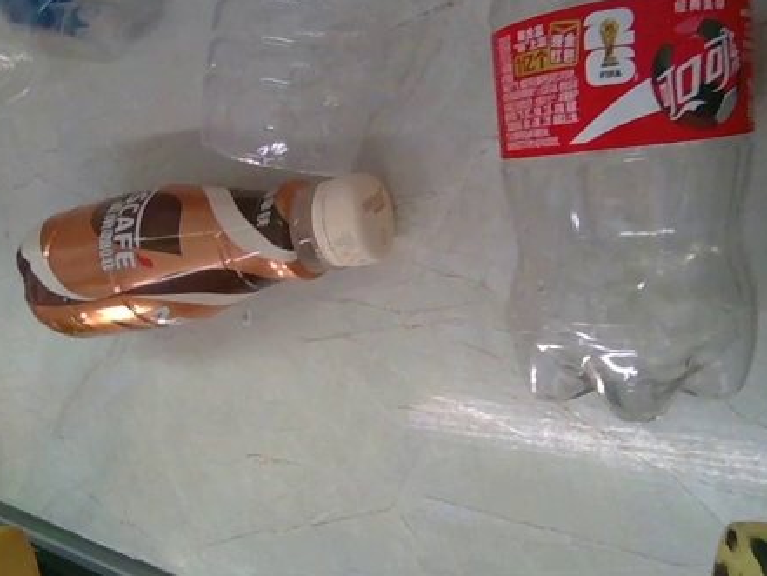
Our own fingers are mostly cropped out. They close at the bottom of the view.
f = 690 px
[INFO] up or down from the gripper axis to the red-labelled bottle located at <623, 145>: up
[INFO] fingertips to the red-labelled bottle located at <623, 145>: 0.105 metres
